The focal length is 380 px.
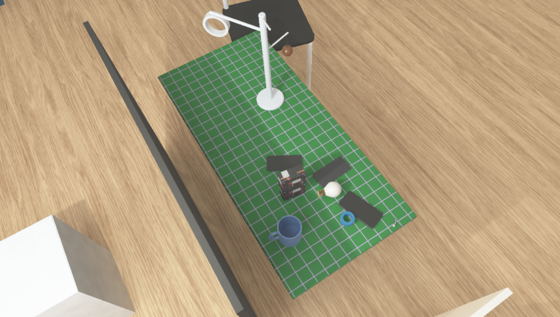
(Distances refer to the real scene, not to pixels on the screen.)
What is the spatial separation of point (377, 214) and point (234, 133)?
2.163 ft

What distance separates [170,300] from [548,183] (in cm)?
208.9

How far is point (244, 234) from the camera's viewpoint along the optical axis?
6.620ft

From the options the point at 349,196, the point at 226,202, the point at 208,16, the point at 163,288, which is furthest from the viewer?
the point at 226,202

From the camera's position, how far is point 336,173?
1.478m

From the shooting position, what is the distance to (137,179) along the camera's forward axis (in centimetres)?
220.3

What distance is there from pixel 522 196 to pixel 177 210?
1.867m

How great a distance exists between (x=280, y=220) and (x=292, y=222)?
0.073 metres

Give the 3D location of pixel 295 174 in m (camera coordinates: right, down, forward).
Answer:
(0.053, 0.053, 1.308)

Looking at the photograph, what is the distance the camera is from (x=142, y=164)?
7.386 feet

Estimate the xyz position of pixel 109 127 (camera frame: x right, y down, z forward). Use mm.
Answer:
(-1062, -192, 2388)

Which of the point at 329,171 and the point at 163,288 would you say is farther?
the point at 163,288

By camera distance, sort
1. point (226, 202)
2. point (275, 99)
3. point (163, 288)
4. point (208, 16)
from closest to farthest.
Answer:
point (208, 16), point (275, 99), point (163, 288), point (226, 202)

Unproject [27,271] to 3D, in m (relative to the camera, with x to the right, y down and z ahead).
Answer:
(-0.924, 0.414, 1.399)

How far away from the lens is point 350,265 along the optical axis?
1.918 m

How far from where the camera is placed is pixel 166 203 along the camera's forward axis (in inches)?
83.61

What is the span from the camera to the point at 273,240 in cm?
134.1

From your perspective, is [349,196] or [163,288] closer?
[349,196]

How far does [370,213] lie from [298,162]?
33.6cm

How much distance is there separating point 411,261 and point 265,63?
122.0 cm

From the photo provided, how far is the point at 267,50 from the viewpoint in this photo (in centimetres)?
140.3

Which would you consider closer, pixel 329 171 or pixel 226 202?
pixel 329 171

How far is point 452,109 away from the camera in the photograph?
92.71 inches
